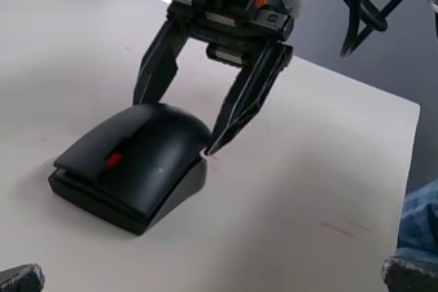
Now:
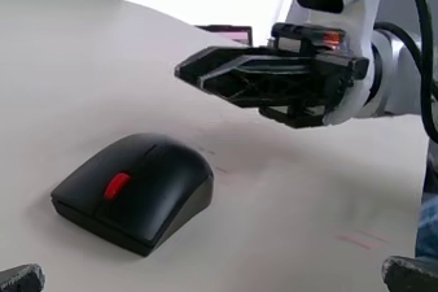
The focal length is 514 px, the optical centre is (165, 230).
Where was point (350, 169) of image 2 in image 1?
[337, 158]
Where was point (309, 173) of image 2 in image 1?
[296, 161]
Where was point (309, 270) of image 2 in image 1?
[293, 256]
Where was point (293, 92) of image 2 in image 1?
moved
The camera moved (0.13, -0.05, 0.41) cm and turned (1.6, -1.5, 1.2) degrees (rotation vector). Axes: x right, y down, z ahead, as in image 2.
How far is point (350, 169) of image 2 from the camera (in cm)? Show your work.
Same point in image 1: (337, 158)
Lens distortion: small
Corrected for the turn = (337, 158) rotated by (-1.6, 1.5, -1.2) degrees = (350, 168)
Shift in y = 168 - 169 = -1 px, too small to triangulate
Depth by eye ~ 41.6 cm
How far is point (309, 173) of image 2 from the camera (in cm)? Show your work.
Same point in image 1: (296, 161)
Lens distortion: small
Corrected for the turn = (296, 161) rotated by (-1.6, 1.5, -1.2) degrees = (309, 172)
Shift in y = 172 - 173 = -1 px, too small to triangulate
Depth by eye ~ 38.4 cm
